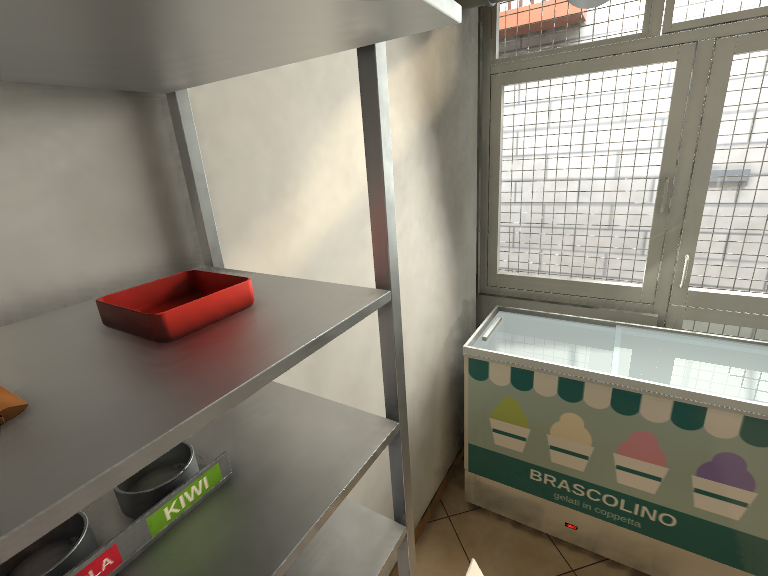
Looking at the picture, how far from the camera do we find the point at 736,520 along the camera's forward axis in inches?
53.00

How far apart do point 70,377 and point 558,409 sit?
62.75 inches

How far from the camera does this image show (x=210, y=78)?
54.1 centimetres

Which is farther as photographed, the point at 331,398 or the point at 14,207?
the point at 331,398

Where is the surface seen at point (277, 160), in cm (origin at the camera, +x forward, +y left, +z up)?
(86.5, 23.4, 28.0)

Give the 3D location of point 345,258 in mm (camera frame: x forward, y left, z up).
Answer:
(1118, 109, 84)

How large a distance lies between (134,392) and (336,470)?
0.908 feet

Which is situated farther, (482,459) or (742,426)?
(482,459)

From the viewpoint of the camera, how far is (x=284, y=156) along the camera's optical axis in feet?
2.889

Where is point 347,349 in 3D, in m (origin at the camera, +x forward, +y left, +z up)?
(1.178, 0.109, -0.184)

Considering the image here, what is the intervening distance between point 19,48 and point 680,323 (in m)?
2.197

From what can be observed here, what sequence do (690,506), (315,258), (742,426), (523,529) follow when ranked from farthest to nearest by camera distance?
1. (523,529)
2. (690,506)
3. (742,426)
4. (315,258)

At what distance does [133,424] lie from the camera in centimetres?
28.5

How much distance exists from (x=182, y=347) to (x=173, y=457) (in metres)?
0.220

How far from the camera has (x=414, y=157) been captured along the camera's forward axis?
1.401 metres

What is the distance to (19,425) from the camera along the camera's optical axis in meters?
0.294

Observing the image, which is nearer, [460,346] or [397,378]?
[397,378]

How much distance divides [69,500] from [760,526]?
6.309 feet

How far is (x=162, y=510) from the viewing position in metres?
0.431

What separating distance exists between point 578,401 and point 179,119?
1.548 metres

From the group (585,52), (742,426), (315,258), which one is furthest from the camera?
(585,52)

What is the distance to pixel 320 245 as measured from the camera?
102.0cm

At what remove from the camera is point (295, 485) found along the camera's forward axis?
49.0 centimetres
